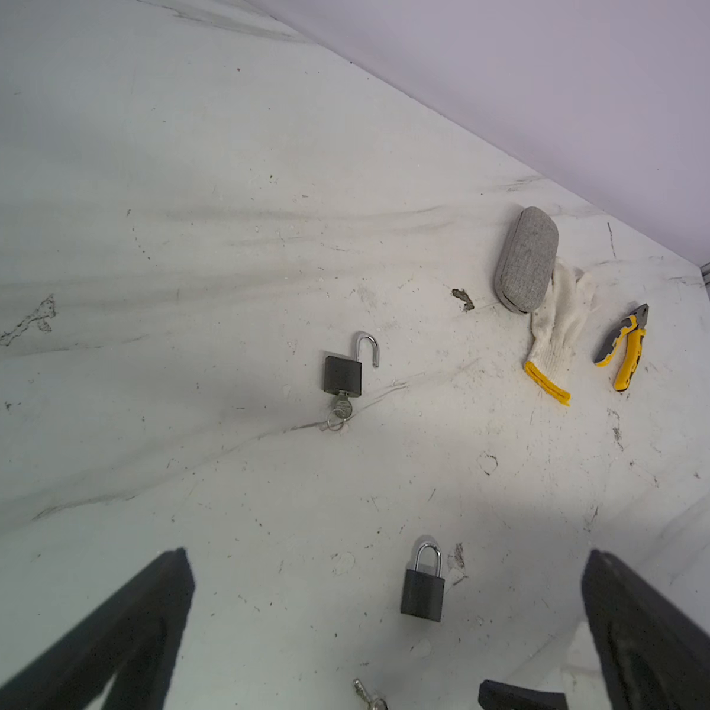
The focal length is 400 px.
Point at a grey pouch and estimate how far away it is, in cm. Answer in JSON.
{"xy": [526, 264], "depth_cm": 46.7}
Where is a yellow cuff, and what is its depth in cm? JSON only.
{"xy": [545, 383], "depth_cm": 45.1}
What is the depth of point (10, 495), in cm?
22.6
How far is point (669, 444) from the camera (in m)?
0.537
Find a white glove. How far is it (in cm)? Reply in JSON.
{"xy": [561, 314], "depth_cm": 49.9}
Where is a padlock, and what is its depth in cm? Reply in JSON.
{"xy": [423, 590], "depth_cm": 30.2}
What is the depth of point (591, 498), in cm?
43.5
